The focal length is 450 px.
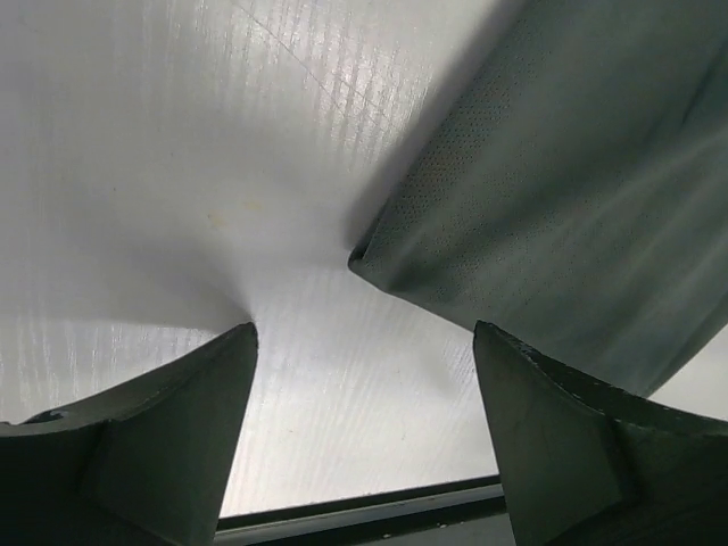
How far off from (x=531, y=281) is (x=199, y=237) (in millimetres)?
128

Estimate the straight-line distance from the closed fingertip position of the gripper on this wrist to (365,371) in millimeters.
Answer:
36

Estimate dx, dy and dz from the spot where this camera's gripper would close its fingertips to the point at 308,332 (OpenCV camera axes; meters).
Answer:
(-0.016, 0.000, 0.010)

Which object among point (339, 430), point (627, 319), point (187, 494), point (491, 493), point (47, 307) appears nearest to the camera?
point (187, 494)

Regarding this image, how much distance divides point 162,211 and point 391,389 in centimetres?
11.8

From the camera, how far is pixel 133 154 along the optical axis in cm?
11.0

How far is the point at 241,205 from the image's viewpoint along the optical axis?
0.417 feet

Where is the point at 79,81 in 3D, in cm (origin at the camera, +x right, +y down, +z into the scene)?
(-6.3, -4.6, 9.9)

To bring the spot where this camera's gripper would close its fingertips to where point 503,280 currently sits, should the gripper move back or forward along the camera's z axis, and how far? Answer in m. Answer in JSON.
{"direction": "forward", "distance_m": 0.025}

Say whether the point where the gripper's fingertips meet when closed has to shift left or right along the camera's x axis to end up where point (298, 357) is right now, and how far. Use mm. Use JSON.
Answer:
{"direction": "left", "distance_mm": 20}

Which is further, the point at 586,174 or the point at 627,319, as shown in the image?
the point at 627,319

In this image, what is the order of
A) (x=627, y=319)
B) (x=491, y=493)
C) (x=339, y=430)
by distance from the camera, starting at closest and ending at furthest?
1. (x=339, y=430)
2. (x=627, y=319)
3. (x=491, y=493)

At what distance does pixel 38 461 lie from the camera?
0.05m

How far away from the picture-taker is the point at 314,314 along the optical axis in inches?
6.16

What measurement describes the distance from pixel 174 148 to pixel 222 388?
63mm

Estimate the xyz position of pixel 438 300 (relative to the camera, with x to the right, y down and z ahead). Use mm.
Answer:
(30, 6, 168)

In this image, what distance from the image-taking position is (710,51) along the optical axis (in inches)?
6.02

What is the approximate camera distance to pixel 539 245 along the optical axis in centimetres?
17.1

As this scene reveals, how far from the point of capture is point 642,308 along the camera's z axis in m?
0.22

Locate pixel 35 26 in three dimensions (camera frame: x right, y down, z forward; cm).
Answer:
(-6.7, -5.4, 9.2)

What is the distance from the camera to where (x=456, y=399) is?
21.2 centimetres

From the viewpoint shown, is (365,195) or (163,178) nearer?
(163,178)

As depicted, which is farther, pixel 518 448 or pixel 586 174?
pixel 586 174

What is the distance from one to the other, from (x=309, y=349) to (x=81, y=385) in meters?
0.07

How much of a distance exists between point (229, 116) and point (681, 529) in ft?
0.39

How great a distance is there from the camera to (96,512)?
0.07 m

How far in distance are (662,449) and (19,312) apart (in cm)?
14.5
